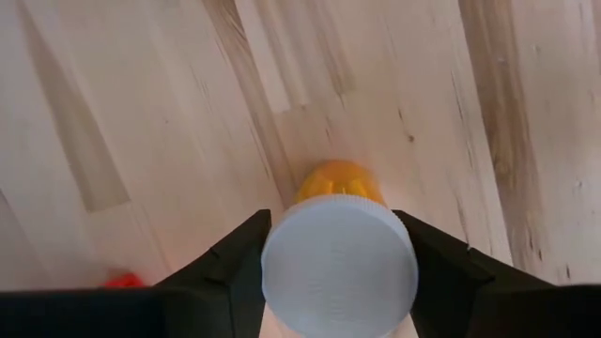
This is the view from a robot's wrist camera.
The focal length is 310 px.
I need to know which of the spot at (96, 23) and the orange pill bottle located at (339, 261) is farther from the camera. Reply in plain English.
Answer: Ranking the spot at (96, 23) and the orange pill bottle located at (339, 261) by depth, the farther comes out as the spot at (96, 23).
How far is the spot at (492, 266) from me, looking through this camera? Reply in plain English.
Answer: The depth of the spot at (492, 266) is 6.6 centimetres.
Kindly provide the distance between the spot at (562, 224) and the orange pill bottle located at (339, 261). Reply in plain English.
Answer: Straight-line distance, the spot at (562, 224) to the orange pill bottle located at (339, 261): 11.8 centimetres.
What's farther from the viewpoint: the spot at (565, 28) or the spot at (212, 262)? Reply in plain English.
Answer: As for the spot at (565, 28) and the spot at (212, 262), the farther away is the spot at (565, 28).
